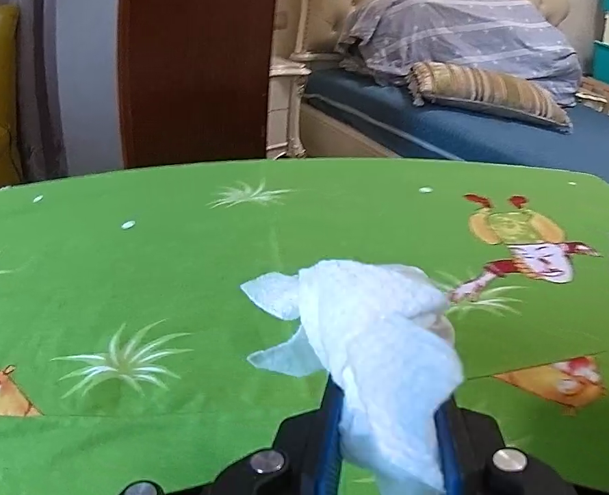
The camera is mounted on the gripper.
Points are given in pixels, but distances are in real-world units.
Input: Kindly provide the distance between point (496, 265) and point (511, 45).
Output: 69.7 in
Input: Do you think point (511, 45) or point (118, 258) is closer to the camera?
Output: point (118, 258)
Input: How far is point (254, 3) from where the picture was taken?
Output: 25.0 in
Input: What depth does the camera see point (441, 374) at?
Output: 3.5 in
Input: quick q: point (496, 265) under 20 in from the cam? True or false?
Output: true
